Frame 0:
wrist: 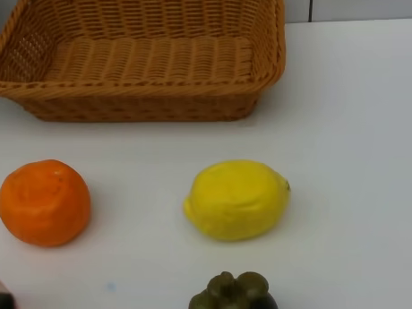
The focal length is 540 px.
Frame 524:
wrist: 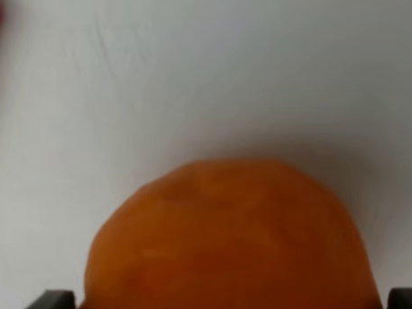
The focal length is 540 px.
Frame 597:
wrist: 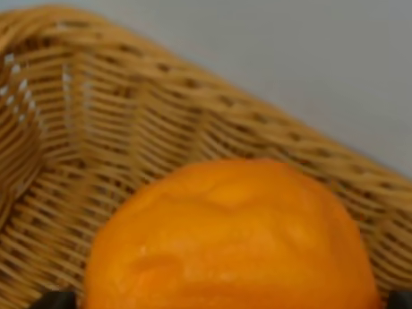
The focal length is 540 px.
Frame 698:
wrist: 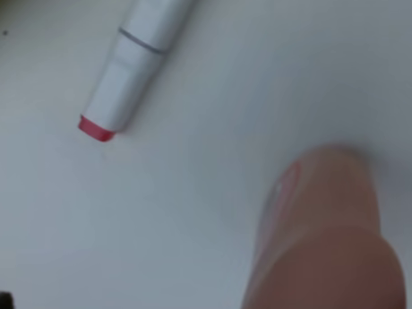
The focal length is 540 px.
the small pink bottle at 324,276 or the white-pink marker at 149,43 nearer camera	the small pink bottle
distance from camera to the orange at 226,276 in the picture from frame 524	104 mm
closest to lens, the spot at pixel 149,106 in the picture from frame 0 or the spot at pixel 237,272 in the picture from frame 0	the spot at pixel 237,272 in the picture from frame 0
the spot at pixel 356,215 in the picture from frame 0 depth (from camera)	466 mm
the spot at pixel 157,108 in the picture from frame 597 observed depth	204 mm
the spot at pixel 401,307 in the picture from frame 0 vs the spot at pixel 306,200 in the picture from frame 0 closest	the spot at pixel 401,307 in the picture from frame 0
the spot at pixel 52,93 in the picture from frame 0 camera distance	511 mm
